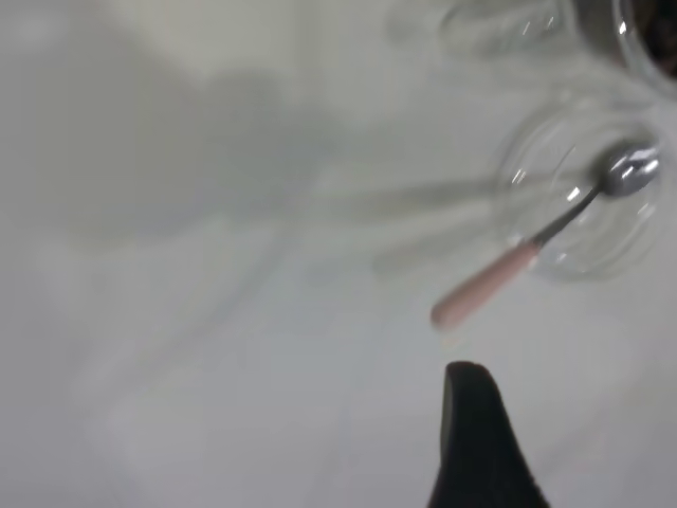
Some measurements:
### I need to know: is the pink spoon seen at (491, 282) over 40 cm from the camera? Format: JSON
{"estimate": false}

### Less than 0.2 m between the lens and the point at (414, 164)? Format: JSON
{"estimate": false}

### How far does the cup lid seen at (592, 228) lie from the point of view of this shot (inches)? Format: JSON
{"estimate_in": 12.9}

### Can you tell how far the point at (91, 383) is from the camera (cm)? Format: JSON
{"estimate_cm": 27.1}

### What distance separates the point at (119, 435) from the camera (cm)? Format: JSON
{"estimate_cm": 28.4}

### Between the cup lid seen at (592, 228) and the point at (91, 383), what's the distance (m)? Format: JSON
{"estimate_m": 0.246}

